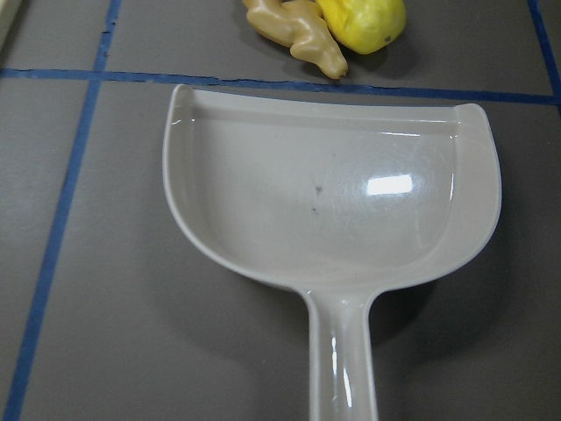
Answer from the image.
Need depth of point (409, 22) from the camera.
37.9 centimeters
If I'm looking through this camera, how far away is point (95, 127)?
32.2 centimeters
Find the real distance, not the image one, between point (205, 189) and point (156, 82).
11.0 centimeters
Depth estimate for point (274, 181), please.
31.0 centimeters
